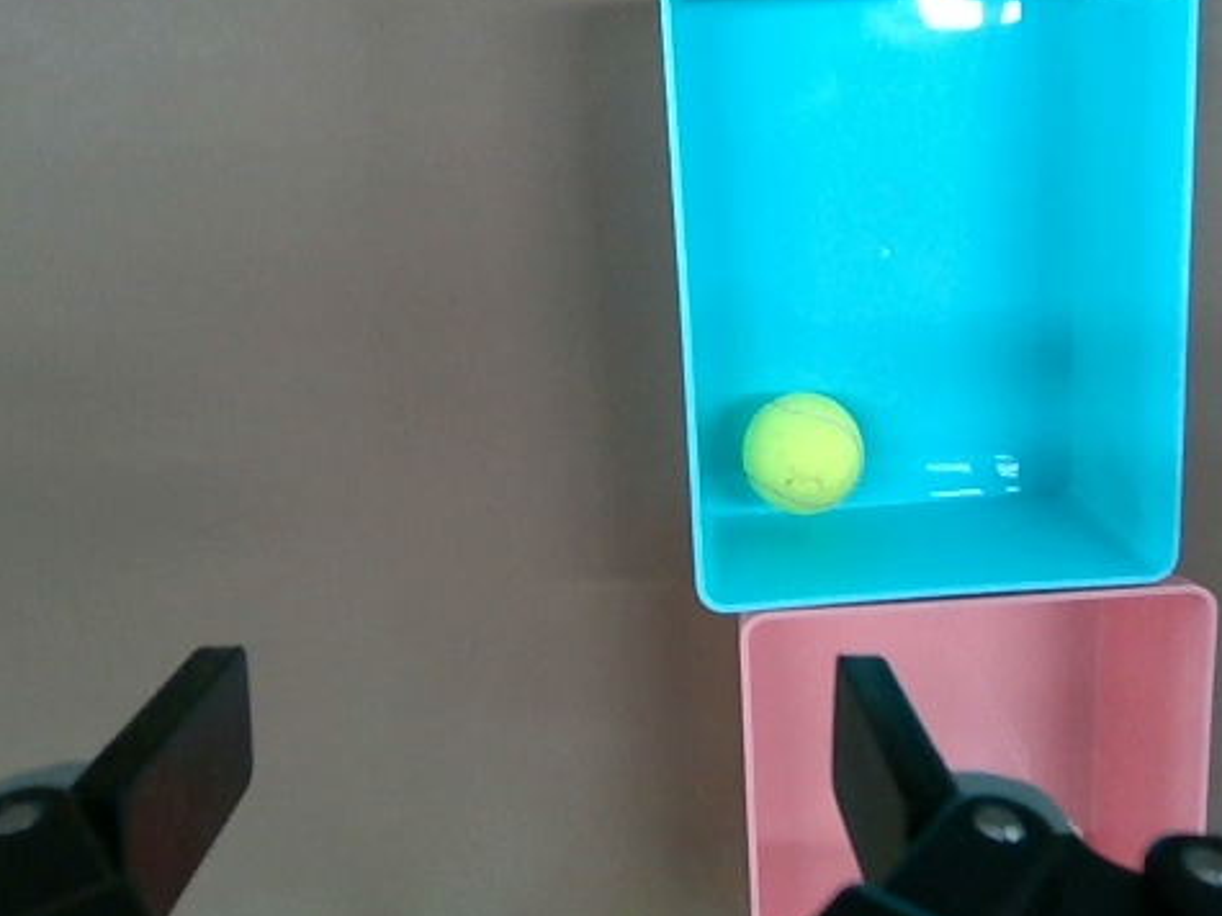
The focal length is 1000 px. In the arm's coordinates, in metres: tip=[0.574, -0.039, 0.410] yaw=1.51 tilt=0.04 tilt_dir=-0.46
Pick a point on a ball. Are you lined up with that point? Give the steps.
Ball: at (803, 451)
Where the gripper would land: (601, 308)
Error right in the picture ≈ 0.106 m
Error up in the picture ≈ -0.068 m
Picture right, in the arm's axes = (cos(yaw), sin(yaw)) = (cos(1.51), sin(1.51)) = (0.061, 0.998)
Picture up, in the arm's axes = (-sin(yaw), cos(yaw)) = (-0.998, 0.061)
Move = error right × picture right + error up × picture up = 0.106 × (0.061, 0.998) + (-0.068) × (-0.998, 0.061) = (0.074, 0.102) m
New position = tip + move = (0.574, -0.039) + (0.074, 0.102) = (0.648, 0.063) m
Distance to move = √(0.074² + 0.102²) = 0.126 m
Lined up (within 0.02 m)? 0.126 ≥ 0.02, so no
